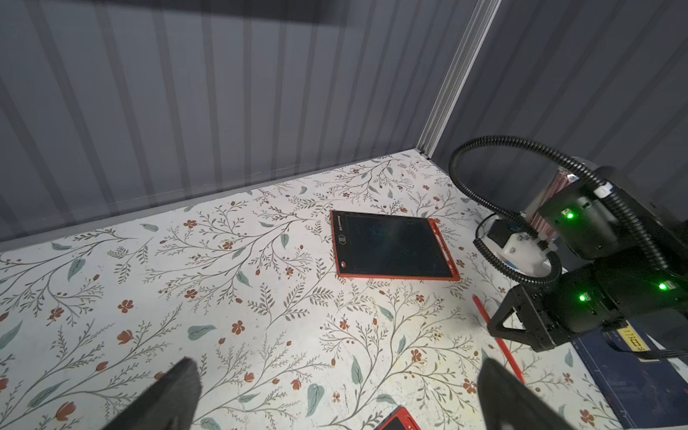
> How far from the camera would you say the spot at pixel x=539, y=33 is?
From the lens, the spot at pixel x=539, y=33 is about 23.0 inches away.
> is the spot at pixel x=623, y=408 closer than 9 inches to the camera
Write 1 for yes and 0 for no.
0
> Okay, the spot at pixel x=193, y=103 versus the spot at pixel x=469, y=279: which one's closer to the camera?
Of the spot at pixel x=193, y=103 and the spot at pixel x=469, y=279, nearest the camera position is the spot at pixel x=193, y=103.
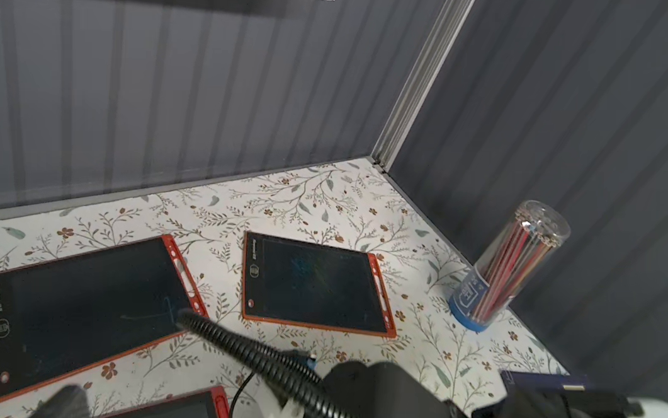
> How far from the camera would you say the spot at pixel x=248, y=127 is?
From the lens, the spot at pixel x=248, y=127 is about 27.9 inches away.
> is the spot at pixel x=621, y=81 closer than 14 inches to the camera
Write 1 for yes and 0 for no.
0
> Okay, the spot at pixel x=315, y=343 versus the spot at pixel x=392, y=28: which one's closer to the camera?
Of the spot at pixel x=315, y=343 and the spot at pixel x=392, y=28, nearest the camera position is the spot at pixel x=315, y=343.
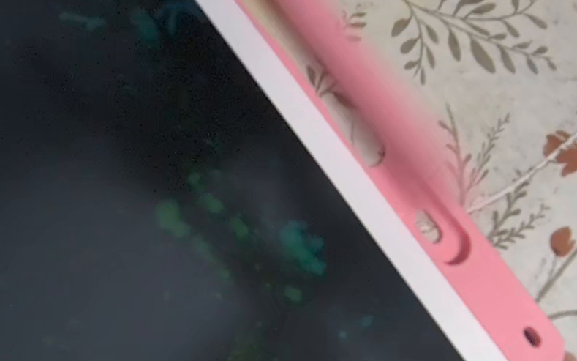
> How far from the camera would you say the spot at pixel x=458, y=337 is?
From the lens, the spot at pixel x=458, y=337 is about 4.5 inches away.
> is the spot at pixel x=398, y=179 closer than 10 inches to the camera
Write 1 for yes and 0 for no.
1
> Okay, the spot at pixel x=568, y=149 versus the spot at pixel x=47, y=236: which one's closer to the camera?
Of the spot at pixel x=568, y=149 and the spot at pixel x=47, y=236, nearest the camera position is the spot at pixel x=47, y=236.
